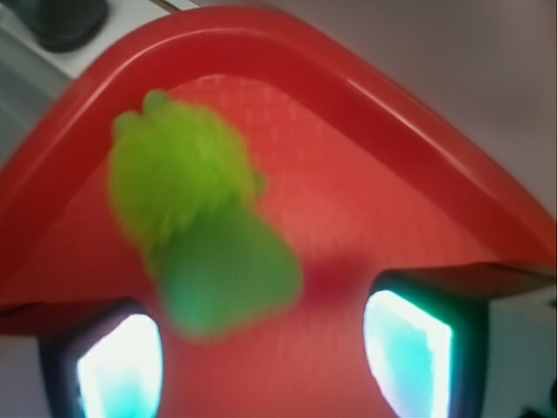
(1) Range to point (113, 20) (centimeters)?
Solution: roughly 11.7 centimeters
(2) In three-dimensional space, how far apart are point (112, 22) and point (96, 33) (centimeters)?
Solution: roughly 0.8 centimeters
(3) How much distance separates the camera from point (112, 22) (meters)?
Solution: roughly 0.117 meters
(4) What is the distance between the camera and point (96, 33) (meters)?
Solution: roughly 0.116 meters
